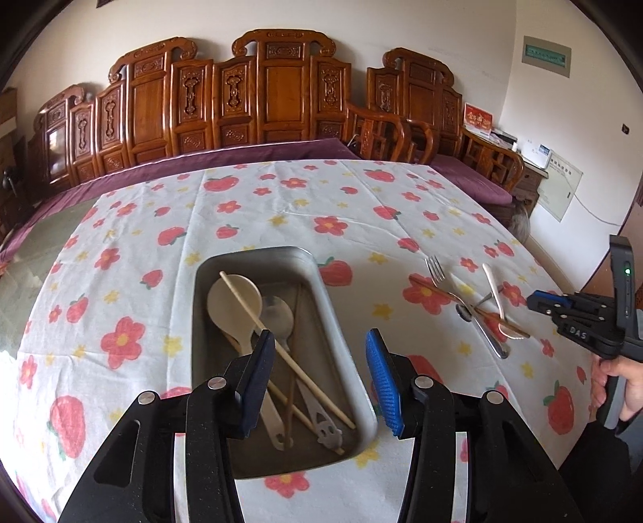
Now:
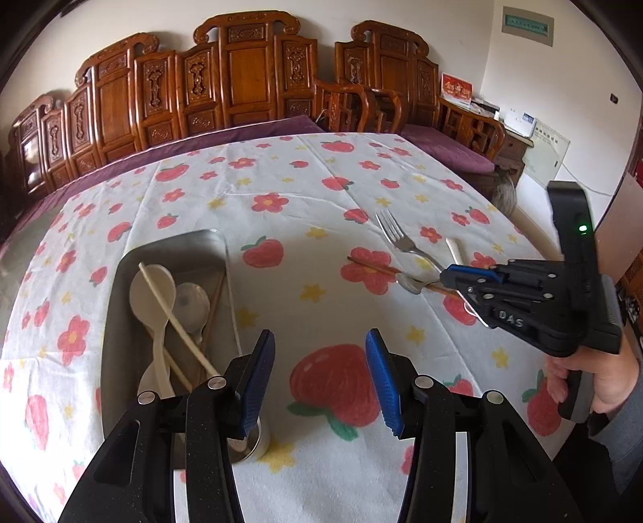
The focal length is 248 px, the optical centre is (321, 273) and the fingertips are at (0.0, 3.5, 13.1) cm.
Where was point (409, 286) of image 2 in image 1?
[457, 308]
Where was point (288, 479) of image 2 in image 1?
[373, 472]
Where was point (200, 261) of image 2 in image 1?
[278, 276]
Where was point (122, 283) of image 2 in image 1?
[199, 291]
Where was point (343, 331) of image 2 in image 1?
[411, 344]
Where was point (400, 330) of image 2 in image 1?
[452, 344]
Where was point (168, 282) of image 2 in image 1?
[254, 293]
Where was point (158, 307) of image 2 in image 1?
[247, 318]
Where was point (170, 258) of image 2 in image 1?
[249, 269]
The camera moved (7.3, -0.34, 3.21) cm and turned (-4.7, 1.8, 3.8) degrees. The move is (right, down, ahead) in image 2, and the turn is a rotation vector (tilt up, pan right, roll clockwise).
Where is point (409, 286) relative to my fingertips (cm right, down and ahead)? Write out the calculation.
In image 1: (457, 308)
Lens distortion: too large to triangulate
Depth: about 26.4 cm
Right of the camera: about 9.8 cm
Down from the camera: about 1.4 cm
Offset = (right, down, depth) - fingertips = (9.8, 1.4, 26.4) - (0.0, 3.5, 13.1) = (9.8, -2.1, 13.3) cm
Between the fingers? no
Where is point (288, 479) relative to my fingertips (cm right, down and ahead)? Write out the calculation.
In image 1: (373, 472)
Lens distortion: too large to triangulate
Depth: about 13.6 cm
Right of the camera: about -2.4 cm
Down from the camera: about 15.3 cm
Offset = (right, down, depth) - fingertips = (-2.4, 15.3, 13.6) - (0.0, 3.5, 13.1) = (-2.4, 11.8, 0.5) cm
Between the fingers? no
